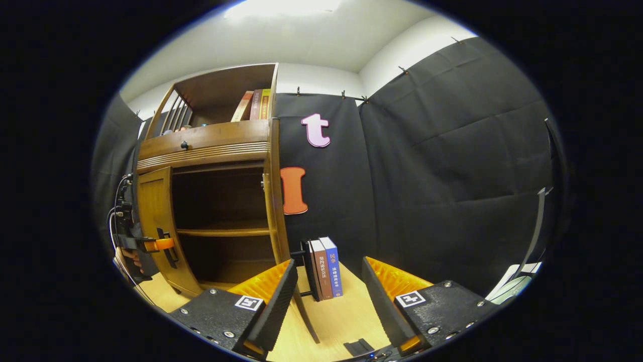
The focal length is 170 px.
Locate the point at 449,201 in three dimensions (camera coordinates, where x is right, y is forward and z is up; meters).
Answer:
(0.586, 0.570, -0.087)

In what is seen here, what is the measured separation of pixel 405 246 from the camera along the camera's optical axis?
811 millimetres

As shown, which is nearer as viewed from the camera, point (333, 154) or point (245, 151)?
point (245, 151)

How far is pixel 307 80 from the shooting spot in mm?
1761

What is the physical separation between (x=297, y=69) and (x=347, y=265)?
9.009ft

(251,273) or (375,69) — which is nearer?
(251,273)

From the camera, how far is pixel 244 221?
0.68 m

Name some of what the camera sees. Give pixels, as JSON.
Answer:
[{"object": "counter", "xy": [341, 317]}]

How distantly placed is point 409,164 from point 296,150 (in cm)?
72.8

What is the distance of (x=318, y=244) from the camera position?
589mm

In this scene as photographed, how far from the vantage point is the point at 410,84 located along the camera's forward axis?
2.278 ft

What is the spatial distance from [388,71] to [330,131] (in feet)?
4.86

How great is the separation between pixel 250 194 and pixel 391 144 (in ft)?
3.06

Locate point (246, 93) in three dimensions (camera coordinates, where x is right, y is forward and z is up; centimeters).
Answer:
(-38.0, 61.8, 51.6)

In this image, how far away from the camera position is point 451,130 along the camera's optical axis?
0.52 meters

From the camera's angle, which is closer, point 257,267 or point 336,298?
point 336,298

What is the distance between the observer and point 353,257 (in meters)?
1.04

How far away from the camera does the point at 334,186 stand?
107.5cm
